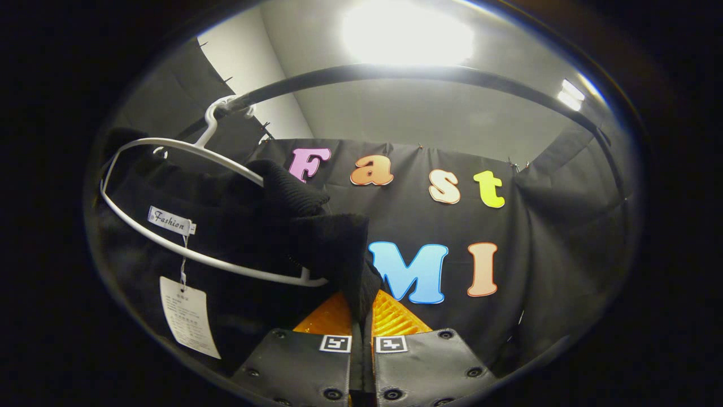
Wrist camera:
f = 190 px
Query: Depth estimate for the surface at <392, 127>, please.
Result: 213.1 centimeters
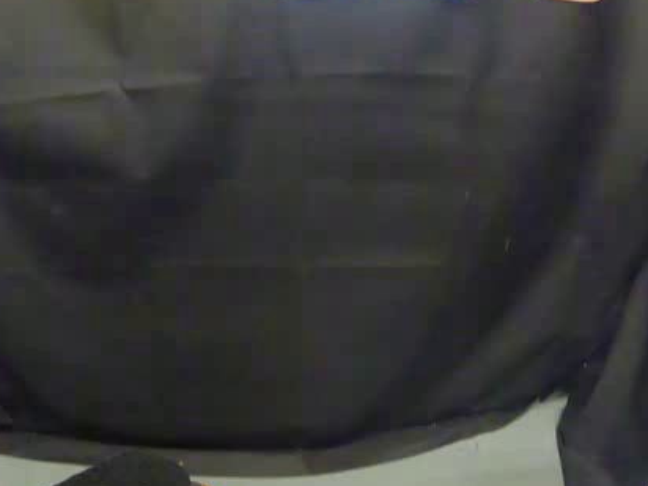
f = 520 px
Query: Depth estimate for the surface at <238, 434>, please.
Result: 105.8 centimeters
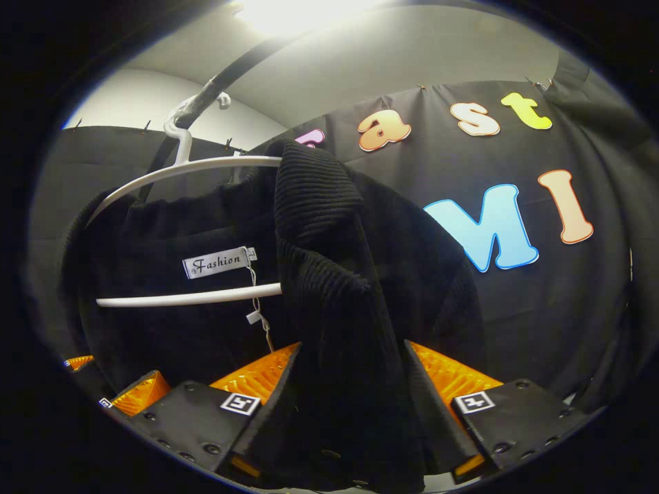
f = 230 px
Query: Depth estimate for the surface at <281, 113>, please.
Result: 200.1 centimeters
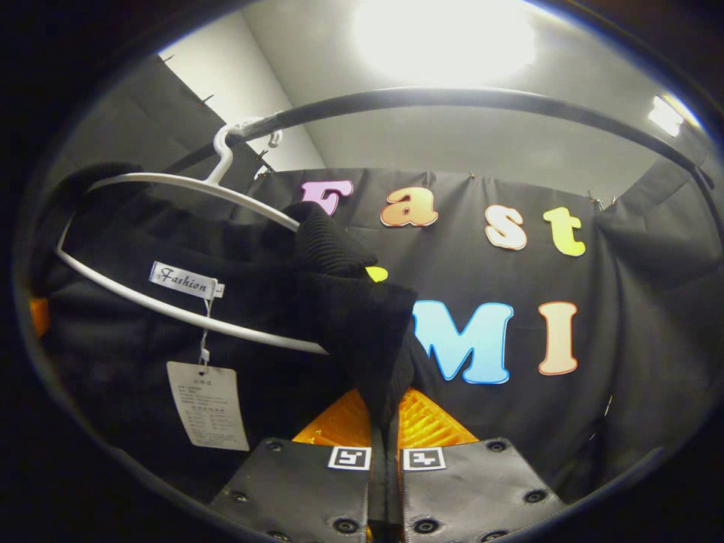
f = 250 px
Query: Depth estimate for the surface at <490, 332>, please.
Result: 64.3 centimeters
